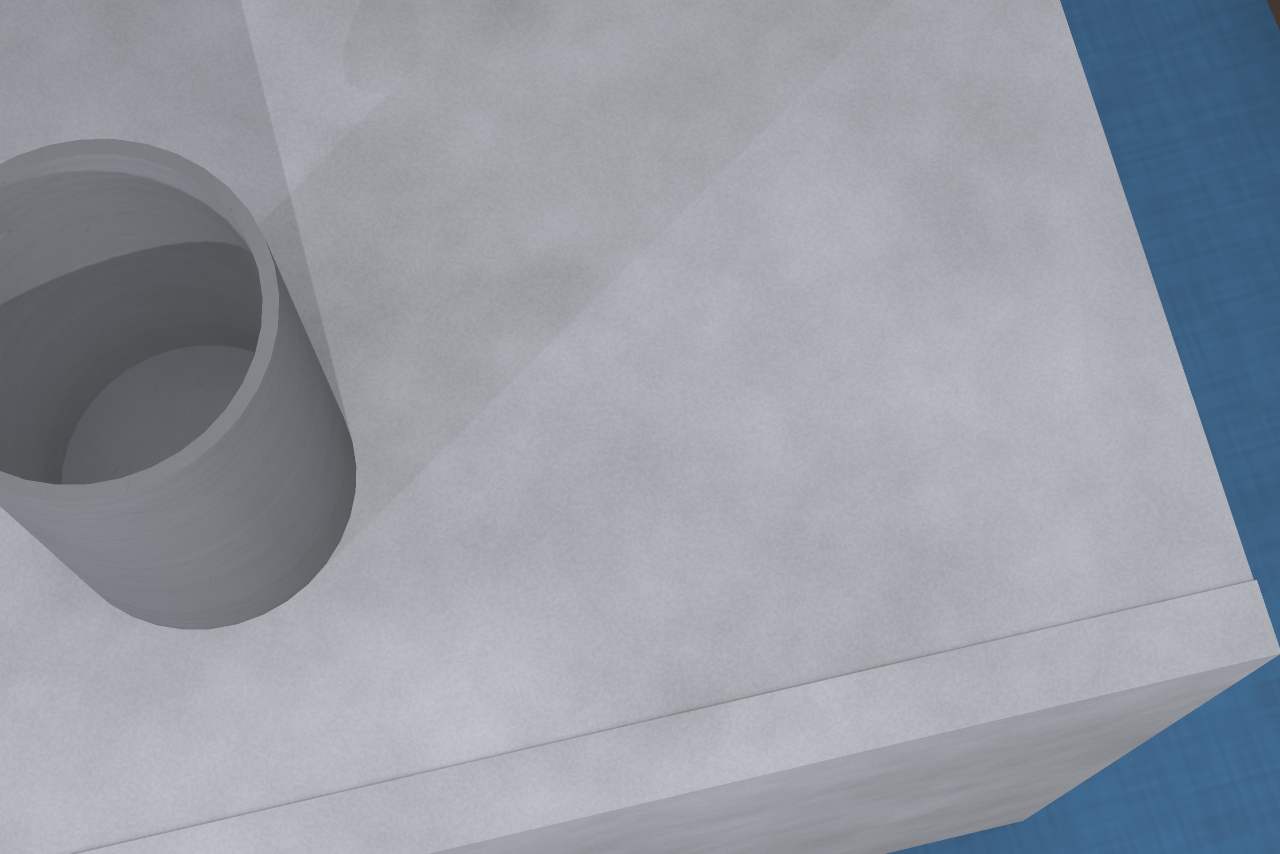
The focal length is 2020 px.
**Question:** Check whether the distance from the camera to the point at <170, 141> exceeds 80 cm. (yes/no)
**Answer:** no

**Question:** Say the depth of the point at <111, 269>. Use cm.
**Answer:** 41.9 cm

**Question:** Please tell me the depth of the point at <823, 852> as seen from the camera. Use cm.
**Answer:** 67.4 cm

